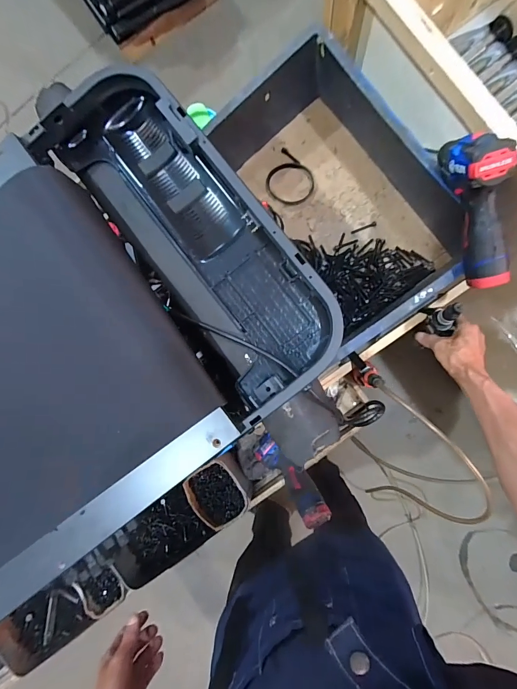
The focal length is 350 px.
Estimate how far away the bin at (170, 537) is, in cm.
74.0
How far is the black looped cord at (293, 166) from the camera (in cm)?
75.4
